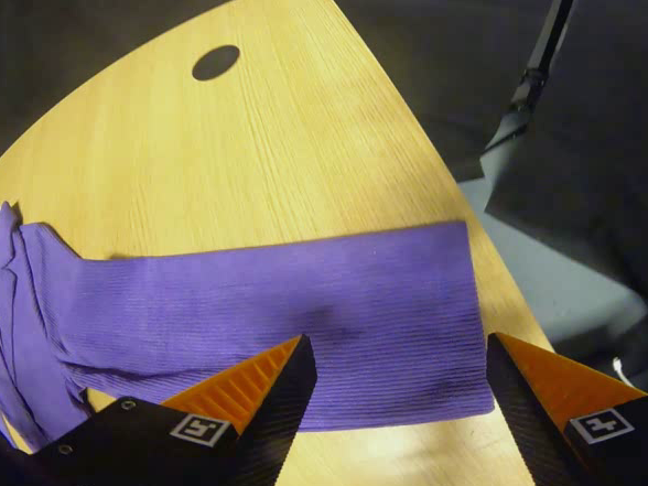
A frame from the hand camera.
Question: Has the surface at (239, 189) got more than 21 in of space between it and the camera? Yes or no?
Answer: No

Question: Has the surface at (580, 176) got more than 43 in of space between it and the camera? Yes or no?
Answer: No

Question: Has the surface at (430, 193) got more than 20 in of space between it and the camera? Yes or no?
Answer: No

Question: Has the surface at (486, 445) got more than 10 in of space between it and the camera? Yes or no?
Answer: No

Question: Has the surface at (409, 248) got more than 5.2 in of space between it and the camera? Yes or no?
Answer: Yes

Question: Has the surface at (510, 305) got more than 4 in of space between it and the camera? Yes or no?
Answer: Yes

